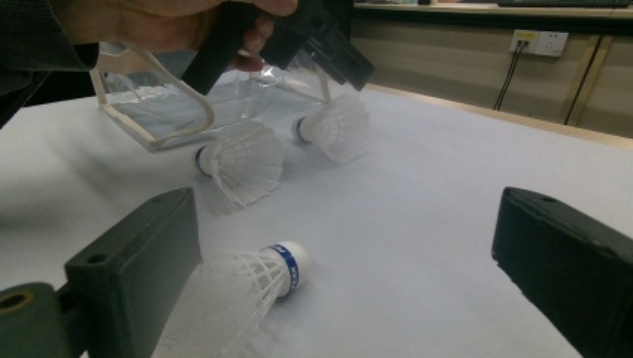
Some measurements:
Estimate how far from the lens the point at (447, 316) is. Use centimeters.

The depth of the point at (447, 316) is 15.9 centimetres.

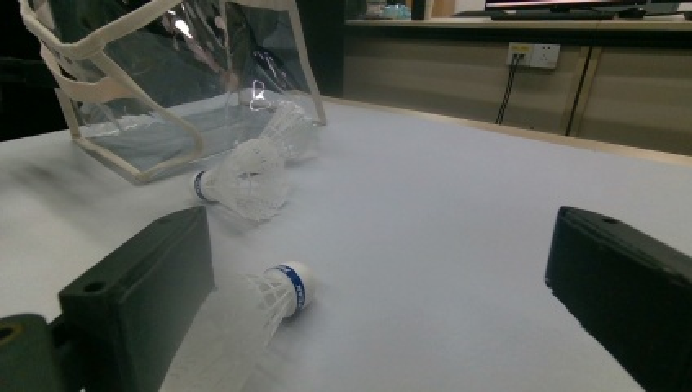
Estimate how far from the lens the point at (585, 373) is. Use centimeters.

The depth of the point at (585, 373) is 15.3 centimetres.

